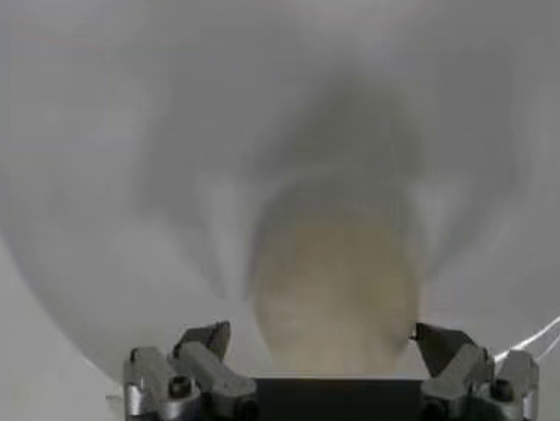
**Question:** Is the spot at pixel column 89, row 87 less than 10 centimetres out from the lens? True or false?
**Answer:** false

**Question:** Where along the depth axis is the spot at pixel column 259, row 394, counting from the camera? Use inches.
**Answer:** 6.1

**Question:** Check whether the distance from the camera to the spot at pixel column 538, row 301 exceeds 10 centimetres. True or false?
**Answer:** true

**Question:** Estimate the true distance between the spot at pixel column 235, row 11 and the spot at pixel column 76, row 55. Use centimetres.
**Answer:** 7.5

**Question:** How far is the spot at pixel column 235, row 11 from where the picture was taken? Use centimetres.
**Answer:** 22.6

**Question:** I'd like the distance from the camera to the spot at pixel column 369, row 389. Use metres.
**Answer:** 0.158

